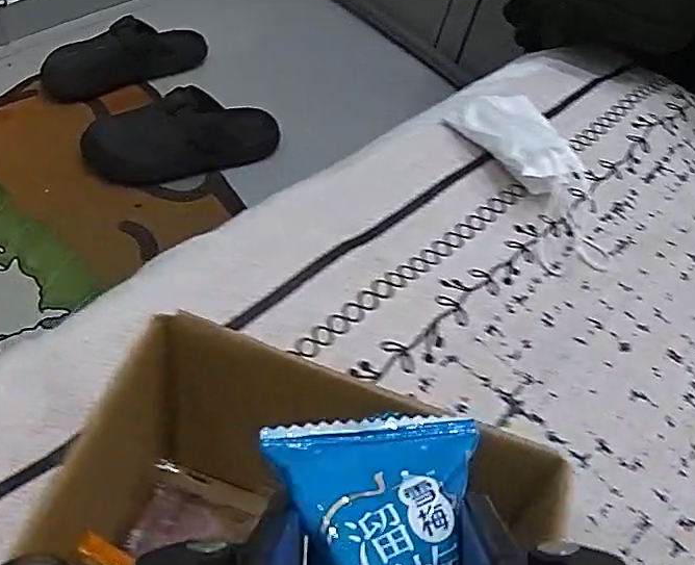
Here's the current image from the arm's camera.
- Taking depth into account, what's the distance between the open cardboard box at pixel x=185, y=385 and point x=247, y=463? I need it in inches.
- 1.8 in.
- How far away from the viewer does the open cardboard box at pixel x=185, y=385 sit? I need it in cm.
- 28.7 cm.
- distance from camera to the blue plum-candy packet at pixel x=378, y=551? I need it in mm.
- 134 mm.
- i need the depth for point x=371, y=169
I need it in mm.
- 464 mm.
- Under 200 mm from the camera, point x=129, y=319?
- No.
